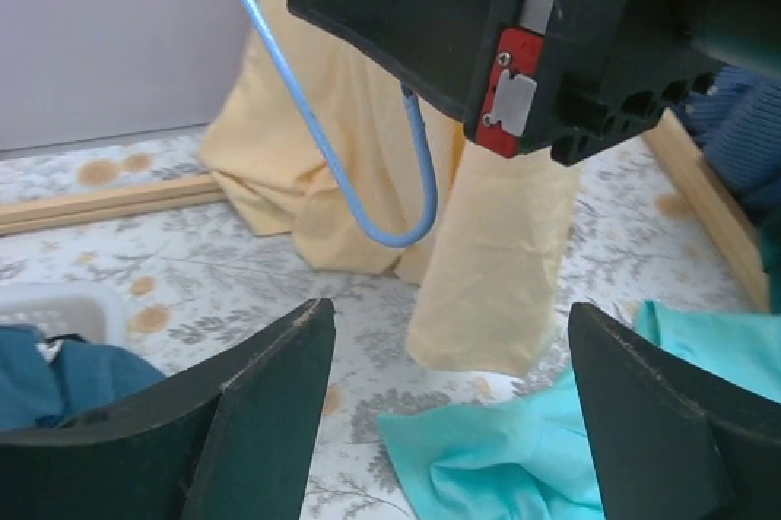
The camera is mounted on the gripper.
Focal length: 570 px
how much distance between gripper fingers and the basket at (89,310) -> 38.1 cm
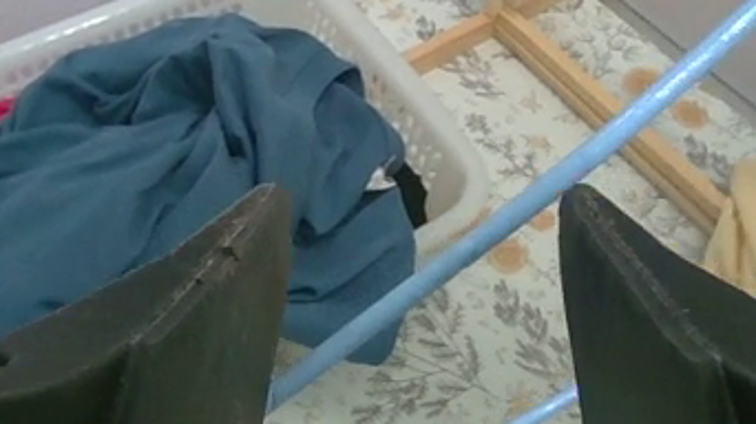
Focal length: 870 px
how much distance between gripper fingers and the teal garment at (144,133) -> 31.6 cm
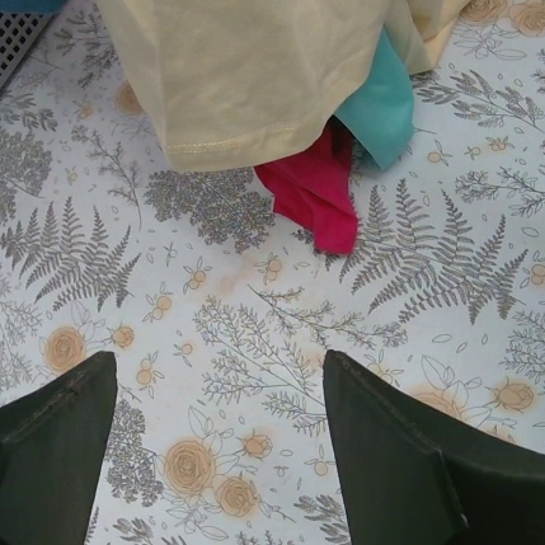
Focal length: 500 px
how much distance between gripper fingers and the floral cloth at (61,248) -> 33.8 cm
